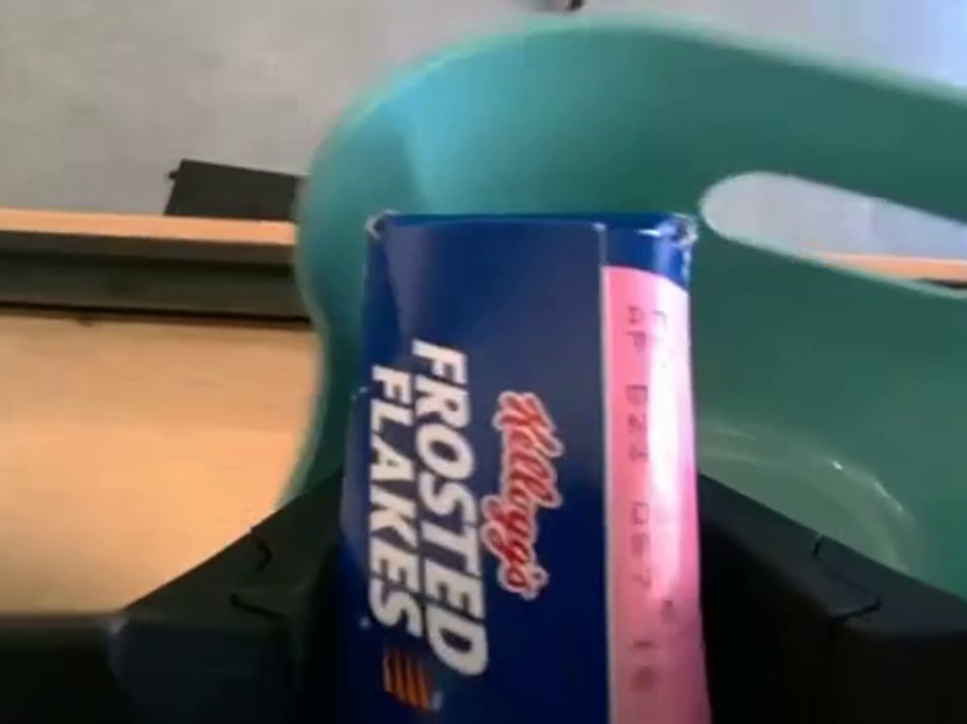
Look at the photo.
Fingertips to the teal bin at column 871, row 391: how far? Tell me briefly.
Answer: It measures 10.0 cm.
